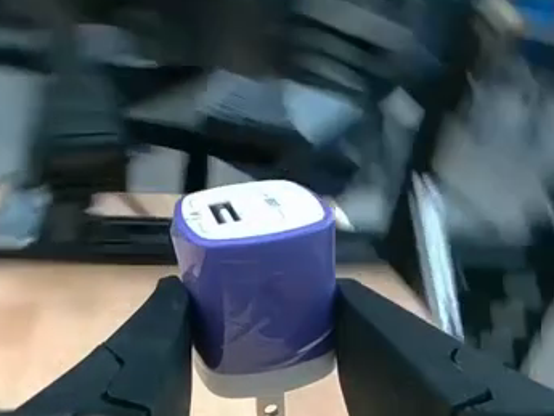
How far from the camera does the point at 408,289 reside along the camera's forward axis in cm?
57.2

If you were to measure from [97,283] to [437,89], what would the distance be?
14.86 inches

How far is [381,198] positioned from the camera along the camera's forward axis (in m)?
0.598

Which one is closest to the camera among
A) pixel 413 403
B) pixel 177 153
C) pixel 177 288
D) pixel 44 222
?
pixel 413 403

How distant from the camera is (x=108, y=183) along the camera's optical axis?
51.0cm

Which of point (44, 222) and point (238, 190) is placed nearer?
point (238, 190)

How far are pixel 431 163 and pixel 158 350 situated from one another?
515 mm

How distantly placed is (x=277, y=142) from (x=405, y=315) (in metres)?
0.640

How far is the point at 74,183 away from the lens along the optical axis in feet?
1.635

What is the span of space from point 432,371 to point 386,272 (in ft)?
1.772

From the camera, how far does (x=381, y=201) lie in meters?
0.598

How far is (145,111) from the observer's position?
78.3 centimetres

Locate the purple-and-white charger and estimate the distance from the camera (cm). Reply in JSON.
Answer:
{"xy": [256, 289], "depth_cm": 9.5}

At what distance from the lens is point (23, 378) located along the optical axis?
1.168 ft

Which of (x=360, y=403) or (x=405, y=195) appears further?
(x=405, y=195)

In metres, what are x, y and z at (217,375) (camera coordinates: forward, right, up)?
(0.099, -0.012, -0.032)

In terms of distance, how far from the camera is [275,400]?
0.105 meters

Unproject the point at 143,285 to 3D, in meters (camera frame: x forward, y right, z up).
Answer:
(0.490, -0.129, -0.074)
